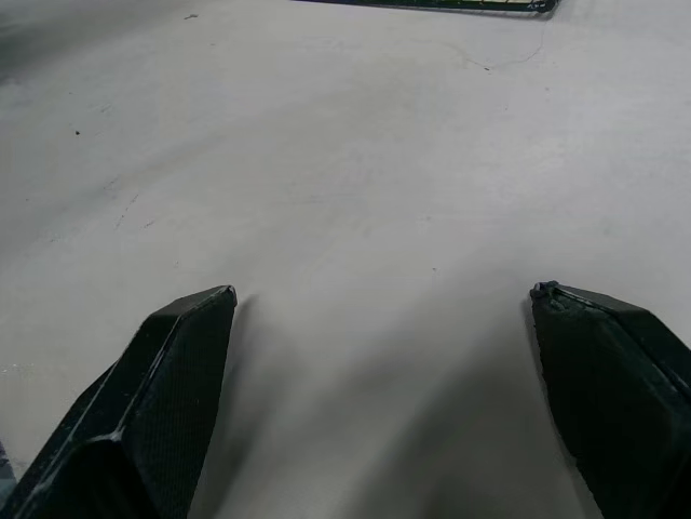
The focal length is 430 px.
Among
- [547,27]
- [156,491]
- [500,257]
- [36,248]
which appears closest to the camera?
[156,491]

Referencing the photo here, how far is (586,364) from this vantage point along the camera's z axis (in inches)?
2.91

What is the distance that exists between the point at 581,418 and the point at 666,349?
0.020 meters

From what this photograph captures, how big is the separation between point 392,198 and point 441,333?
0.161 ft

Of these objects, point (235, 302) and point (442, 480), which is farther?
point (235, 302)

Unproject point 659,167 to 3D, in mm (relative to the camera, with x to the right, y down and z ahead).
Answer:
(96, -28, 127)

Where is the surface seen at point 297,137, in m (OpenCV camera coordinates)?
(-0.017, -0.046, 0.157)

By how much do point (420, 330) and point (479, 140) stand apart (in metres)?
0.075

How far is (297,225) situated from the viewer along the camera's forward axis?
12.9cm

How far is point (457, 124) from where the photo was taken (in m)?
0.149

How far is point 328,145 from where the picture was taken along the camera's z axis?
152mm

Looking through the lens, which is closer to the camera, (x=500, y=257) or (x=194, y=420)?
(x=194, y=420)

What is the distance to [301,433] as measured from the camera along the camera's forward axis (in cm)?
9.0

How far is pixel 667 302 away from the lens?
0.098 metres

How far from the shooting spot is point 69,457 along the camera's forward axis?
55 millimetres

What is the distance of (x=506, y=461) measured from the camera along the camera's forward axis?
3.26 inches

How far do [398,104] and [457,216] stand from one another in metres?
0.062

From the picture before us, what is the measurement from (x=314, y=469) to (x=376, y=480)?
0.012m

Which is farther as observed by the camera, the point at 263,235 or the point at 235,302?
the point at 263,235

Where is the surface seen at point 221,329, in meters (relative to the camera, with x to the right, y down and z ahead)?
(-0.024, 0.014, 0.085)

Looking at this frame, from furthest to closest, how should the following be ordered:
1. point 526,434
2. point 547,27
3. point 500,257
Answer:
point 547,27, point 500,257, point 526,434

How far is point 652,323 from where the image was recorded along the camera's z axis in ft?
0.222

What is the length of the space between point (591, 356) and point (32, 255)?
0.160 m
